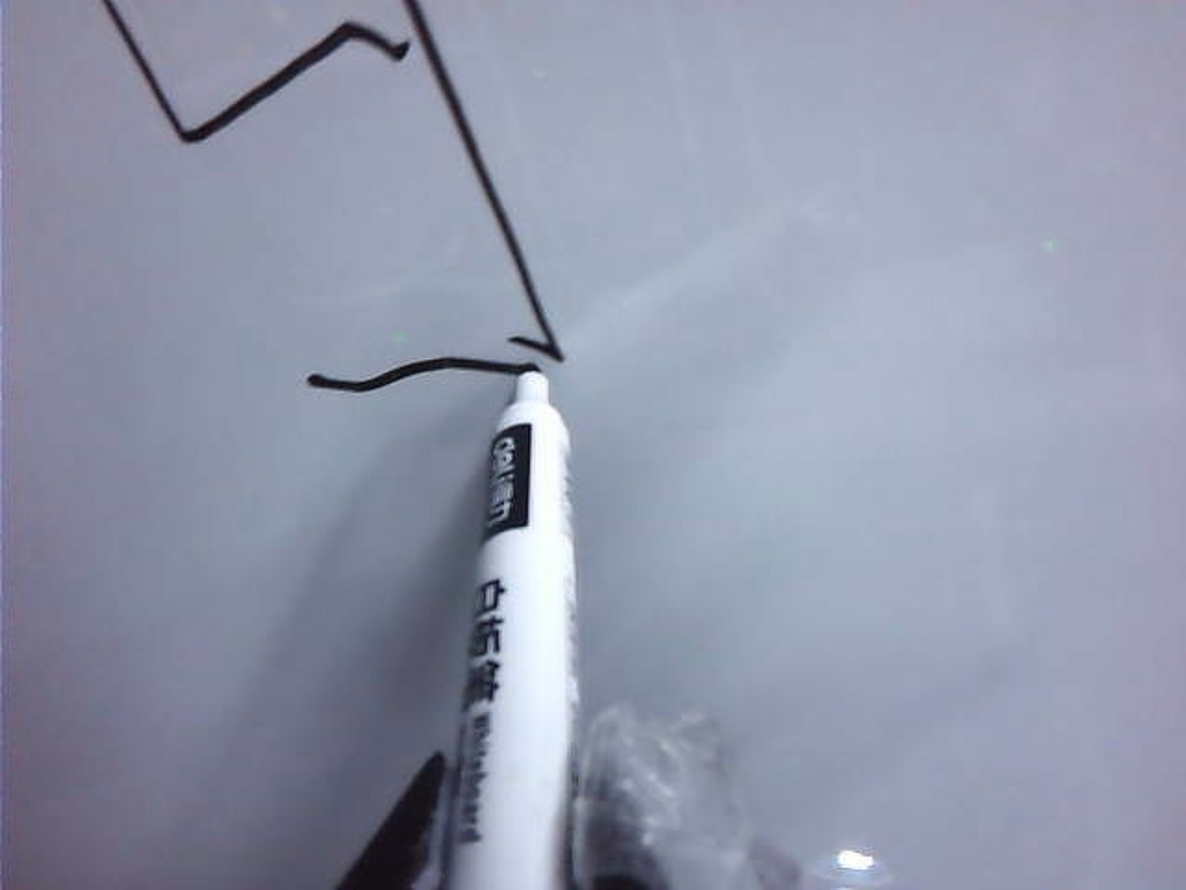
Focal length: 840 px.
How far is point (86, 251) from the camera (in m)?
0.171
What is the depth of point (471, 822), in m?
0.085
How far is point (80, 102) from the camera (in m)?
0.158
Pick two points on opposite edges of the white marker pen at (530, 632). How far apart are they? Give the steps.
Actual size ≈ 1.3 cm
Edges: (474, 630), (574, 635)
Size in pixels = √((574 − 474)² + (635 − 630)²) = 100 px
